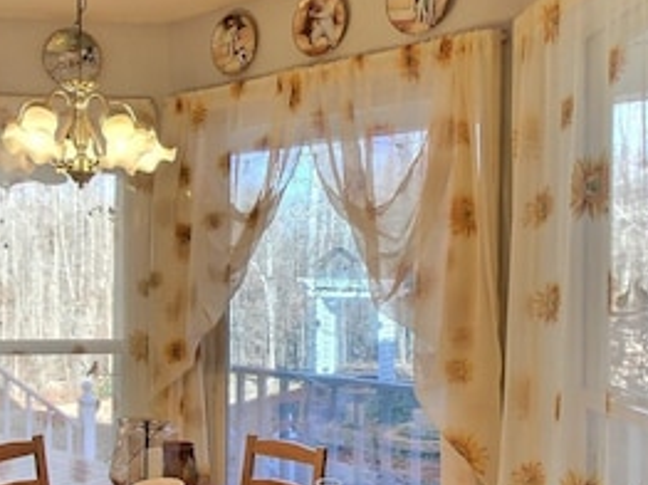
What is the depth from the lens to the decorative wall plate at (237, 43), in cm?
256.5
